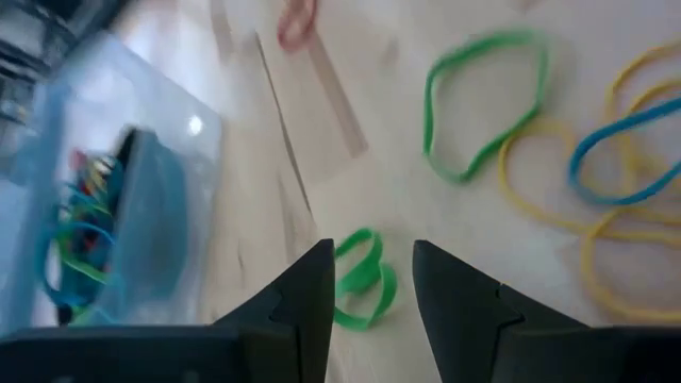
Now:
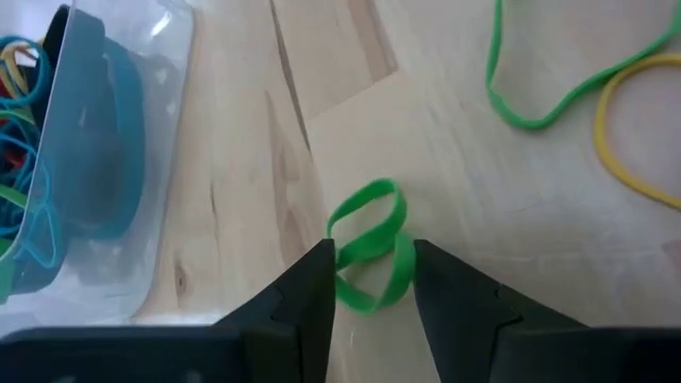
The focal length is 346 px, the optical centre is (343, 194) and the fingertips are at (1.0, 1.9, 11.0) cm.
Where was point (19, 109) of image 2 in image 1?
[100, 204]
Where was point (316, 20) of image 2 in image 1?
[310, 117]
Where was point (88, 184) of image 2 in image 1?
[147, 255]
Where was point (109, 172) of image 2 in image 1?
[161, 245]
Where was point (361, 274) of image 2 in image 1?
[355, 302]
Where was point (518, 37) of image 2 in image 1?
[444, 116]
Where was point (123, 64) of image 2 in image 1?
[170, 162]
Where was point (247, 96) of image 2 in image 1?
[263, 177]
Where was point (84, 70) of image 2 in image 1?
[143, 170]
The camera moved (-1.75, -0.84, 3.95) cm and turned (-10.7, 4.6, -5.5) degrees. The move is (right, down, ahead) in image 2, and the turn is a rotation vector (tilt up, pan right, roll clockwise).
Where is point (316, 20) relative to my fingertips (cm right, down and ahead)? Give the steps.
Same point in image 1: (310, 117)
Lens distortion: small
Without the rotation = (310, 117) rotated by (10.7, -4.6, 5.5) degrees = (290, 40)
Disparity in x = 290 - 316 = -26 px
Pixels from centre = 290 - 343 = -53 px
Depth = (focal length * move right - pixels from centre * move ahead) / disparity = (346 * (-1.75) - (-53) * 3.95) / (-26) = (-605.5 - (-209.35)) / (-26) = -396.15 / (-26) = 15.2 cm
Right of the camera = (x - centre x) * depth / focal length = (316 - 343) * 15.2 / 346 = -1.2 cm
Down from the camera = (y - centre y) * depth / focal length = (20 - 194) * 15.2 / 346 = -7.6 cm
From the fingertips = (right, down, depth) - fingertips = (-1.2, -7.6, 15.2) - (1.0, 1.9, 11.0) = (-2.2, -9.5, 4.2) cm
Between the fingers? no
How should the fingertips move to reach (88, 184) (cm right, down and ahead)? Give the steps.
Same point in image 1: (147, 255)
Lens distortion: small
Without the rotation = (147, 255) rotated by (10.7, -4.6, 5.5) degrees = (109, 170)
Disparity in x = 109 - 88 = 21 px
Pixels from centre = 109 - 343 = -234 px
Depth = (focal length * move right - pixels from centre * move ahead) / disparity = (346 * (-1.75) - (-234) * 3.95) / 21 = (-605.5 - (-924.3)) / 21 = 318.8 / 21 = 15.2 cm
Right of the camera ≈ -11.4 cm
Down from the camera ≈ -0.5 cm
From the fingertips = (right, down, depth) - fingertips = (-11.4, -0.5, 15.2) - (1.0, 1.9, 11.0) = (-12.4, -2.4, 4.2) cm
Between the fingers? no
